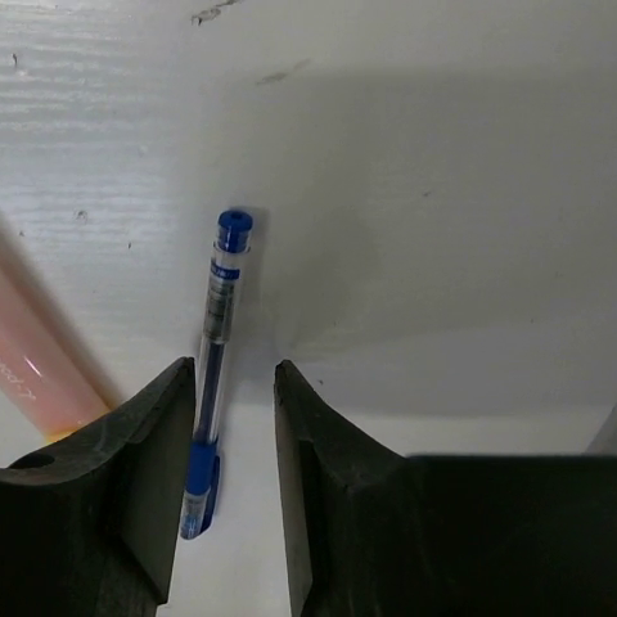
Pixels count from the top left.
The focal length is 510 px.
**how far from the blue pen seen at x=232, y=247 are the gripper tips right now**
roughly 4.3 centimetres

